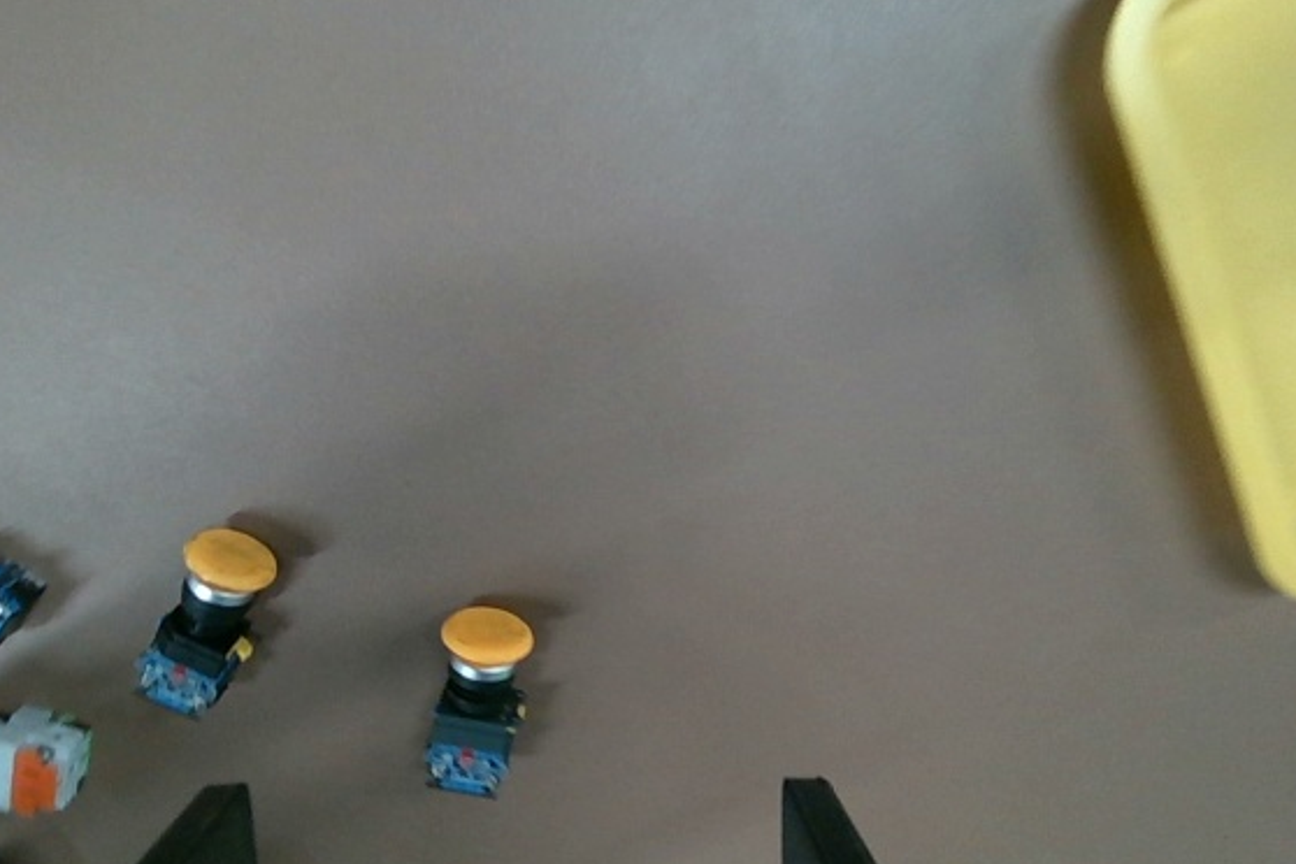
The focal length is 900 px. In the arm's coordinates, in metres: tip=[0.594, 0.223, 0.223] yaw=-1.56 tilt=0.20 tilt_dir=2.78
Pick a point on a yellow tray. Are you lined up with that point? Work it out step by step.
Yellow tray: pixel (1211, 59)
Going straight down, the gripper lands at: (586, 454)
Error right in the image ≈ 0.227 m
Error up in the image ≈ 0.151 m
Image right, in the arm's axes = (cos(yaw), sin(yaw)) = (cos(-1.56), sin(-1.56)) = (0.011, -1.000)
Image up, in the arm's axes = (-sin(yaw), cos(yaw)) = (1.000, 0.011)
Move = error right · image right + error up · image up = 0.227 · (0.011, -1.000) + 0.151 · (1.000, 0.011) = (0.153, -0.225) m
Target = tip + move = (0.594, 0.223) + (0.153, -0.225) = (0.747, -0.002) m
Distance to move = √(0.153² + (-0.225)²) = 0.272 m
Lined up (within 0.02 m)? 0.272 ≥ 0.02, so no
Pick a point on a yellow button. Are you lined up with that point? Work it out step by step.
Yellow button: pixel (484, 635)
Going straight down, the gripper lands at: (586, 454)
Error right in the image ≈ -0.043 m
Error up in the image ≈ -0.074 m
Image right, in the arm's axes = (cos(yaw), sin(yaw)) = (cos(-1.56), sin(-1.56)) = (0.011, -1.000)
Image up, in the arm's axes = (-sin(yaw), cos(yaw)) = (1.000, 0.011)
Move = error right · image right + error up · image up = -0.043 · (0.011, -1.000) + (-0.074) · (1.000, 0.011) = (-0.074, 0.042) m
Target = tip + move = (0.594, 0.223) + (-0.074, 0.042) = (0.520, 0.265) m
Distance to move = √((-0.074)² + 0.042²) = 0.085 m
Lined up (within 0.02 m)? 0.085 ≥ 0.02, so no
